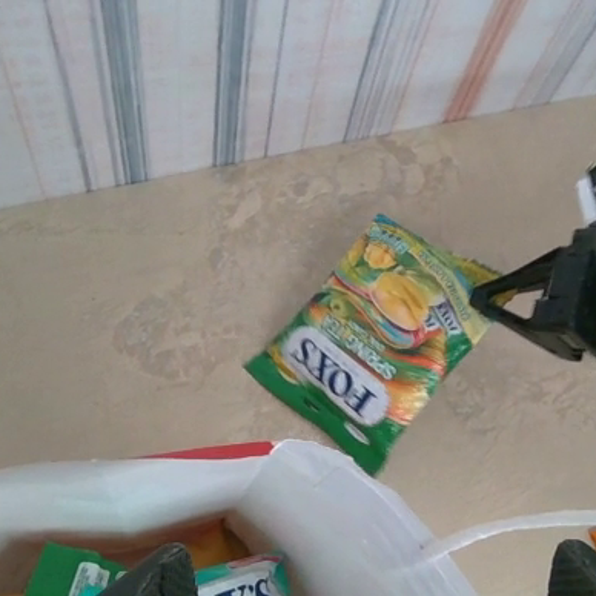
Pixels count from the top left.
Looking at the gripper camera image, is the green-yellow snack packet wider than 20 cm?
nope

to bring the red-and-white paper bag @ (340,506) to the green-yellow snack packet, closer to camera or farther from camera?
farther

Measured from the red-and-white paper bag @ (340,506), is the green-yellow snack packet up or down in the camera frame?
up

